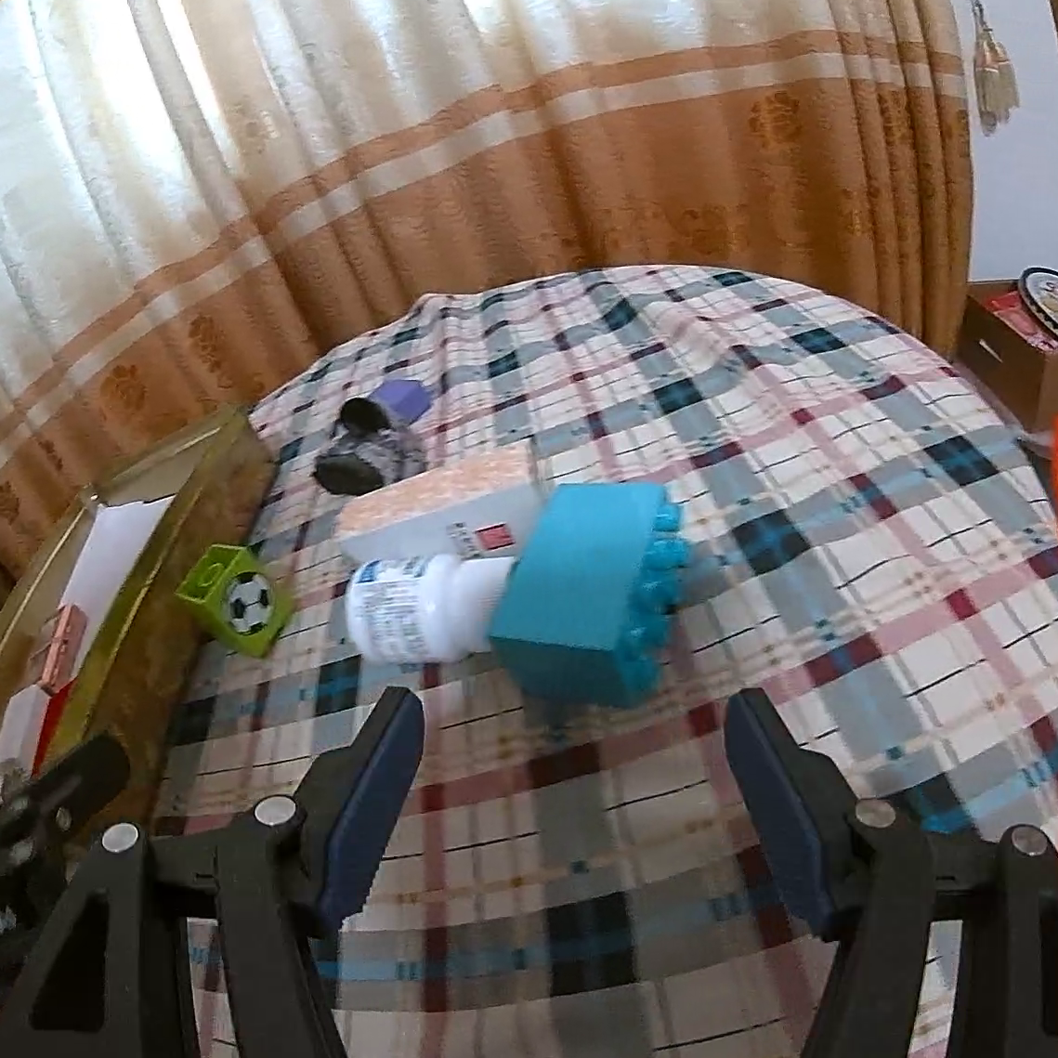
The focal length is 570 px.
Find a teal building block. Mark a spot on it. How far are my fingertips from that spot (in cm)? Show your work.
Where the fingertips would meet: at (576, 705), depth ≈ 12.9 cm
Teal building block: at (577, 627), depth ≈ 14.9 cm
Ahead = object depth − fingertip depth = 14.9 − 12.9 = 2.0 cm
Right of the fingertips ≈ 0.0 cm
Down from the fingertips ≈ -1.6 cm
Distance = √(ahead² + right² + down²) = √(2.0² + 0.0² + (-1.6)²) = 2.6 cm
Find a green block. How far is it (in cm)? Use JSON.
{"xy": [231, 597], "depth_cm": 20.5}
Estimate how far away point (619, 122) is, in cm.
52.5
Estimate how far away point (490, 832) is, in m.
0.14
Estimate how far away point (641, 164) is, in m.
0.57
